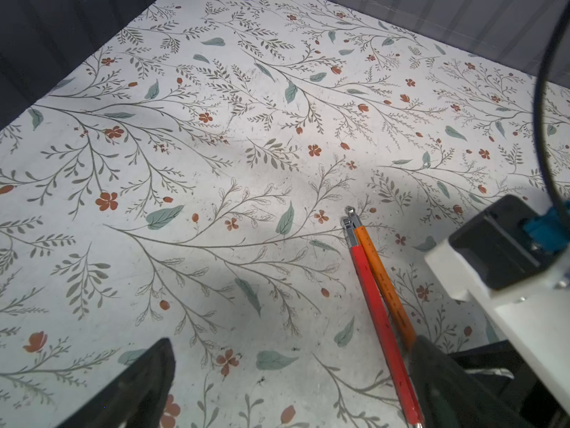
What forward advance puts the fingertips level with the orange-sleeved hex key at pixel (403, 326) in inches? 3.0
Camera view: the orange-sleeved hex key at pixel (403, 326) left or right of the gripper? right
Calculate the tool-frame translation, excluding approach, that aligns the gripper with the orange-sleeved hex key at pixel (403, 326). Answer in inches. right by 3.7, down by 3.0
